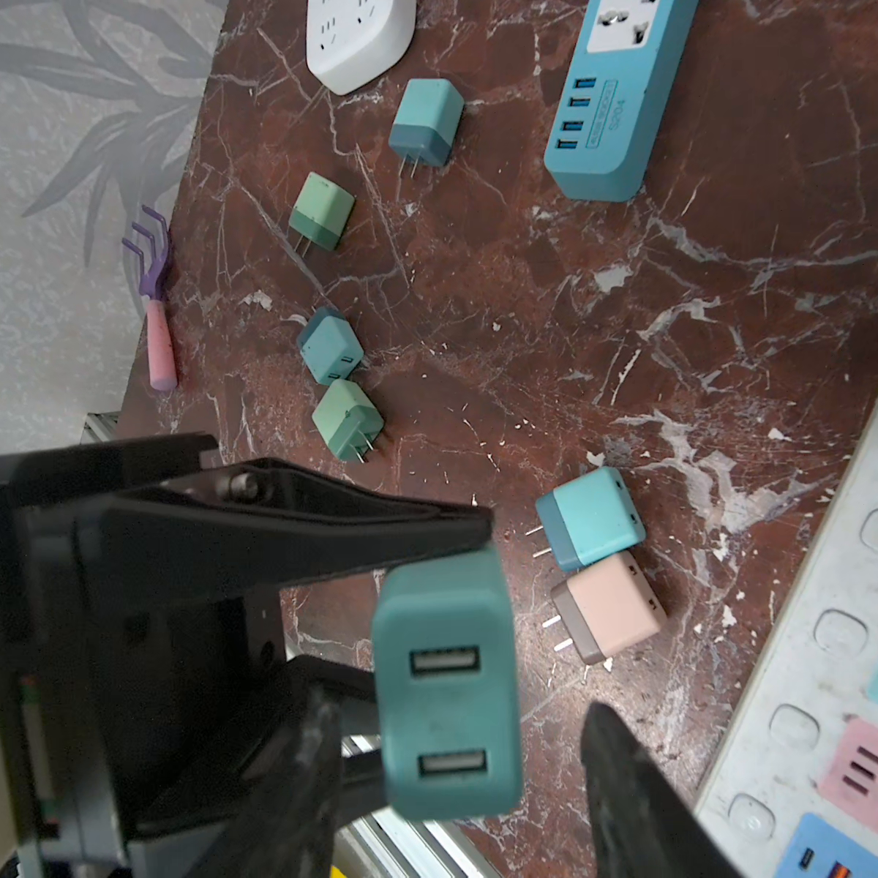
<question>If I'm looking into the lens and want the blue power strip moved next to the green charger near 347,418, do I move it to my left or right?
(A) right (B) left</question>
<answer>A</answer>
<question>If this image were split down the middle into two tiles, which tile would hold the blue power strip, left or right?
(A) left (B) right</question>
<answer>B</answer>
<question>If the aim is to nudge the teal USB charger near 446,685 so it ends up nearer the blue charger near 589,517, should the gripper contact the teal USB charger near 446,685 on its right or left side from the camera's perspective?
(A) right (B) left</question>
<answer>B</answer>
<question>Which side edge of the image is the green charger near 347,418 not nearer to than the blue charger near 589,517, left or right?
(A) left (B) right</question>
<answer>B</answer>
